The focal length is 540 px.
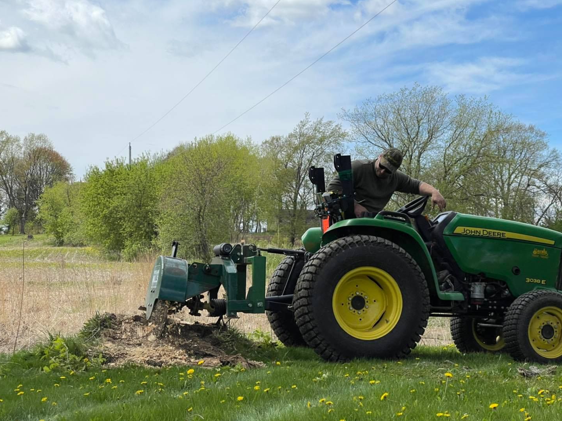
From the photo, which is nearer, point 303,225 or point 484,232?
point 484,232

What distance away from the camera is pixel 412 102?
29052mm

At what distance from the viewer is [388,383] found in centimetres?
368

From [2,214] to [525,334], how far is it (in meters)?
62.1

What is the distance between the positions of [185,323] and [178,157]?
1045 inches

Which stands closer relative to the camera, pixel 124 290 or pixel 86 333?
pixel 86 333

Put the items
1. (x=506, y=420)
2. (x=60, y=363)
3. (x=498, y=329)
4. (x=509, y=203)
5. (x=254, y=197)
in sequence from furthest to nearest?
(x=254, y=197)
(x=509, y=203)
(x=498, y=329)
(x=60, y=363)
(x=506, y=420)

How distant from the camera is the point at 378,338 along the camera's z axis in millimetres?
4712

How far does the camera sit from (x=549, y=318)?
5.25 meters

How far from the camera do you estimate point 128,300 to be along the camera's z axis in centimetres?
919

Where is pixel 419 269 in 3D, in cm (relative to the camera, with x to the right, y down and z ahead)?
(124, 53, 481)

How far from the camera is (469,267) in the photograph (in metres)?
5.43

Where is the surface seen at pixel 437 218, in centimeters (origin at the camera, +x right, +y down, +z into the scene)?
(163, 8, 560)

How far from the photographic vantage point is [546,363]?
5.04 metres

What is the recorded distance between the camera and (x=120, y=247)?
35.1 meters

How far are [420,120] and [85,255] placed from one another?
19.7m

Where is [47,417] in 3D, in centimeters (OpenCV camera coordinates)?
(-137, 121, 315)

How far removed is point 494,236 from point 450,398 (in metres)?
2.65

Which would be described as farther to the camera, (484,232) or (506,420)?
(484,232)

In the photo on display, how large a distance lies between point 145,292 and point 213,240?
18.1 m

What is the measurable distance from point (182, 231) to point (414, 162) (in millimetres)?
12629

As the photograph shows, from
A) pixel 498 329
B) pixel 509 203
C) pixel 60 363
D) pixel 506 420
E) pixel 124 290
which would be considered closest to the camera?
pixel 506 420

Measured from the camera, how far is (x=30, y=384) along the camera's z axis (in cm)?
396
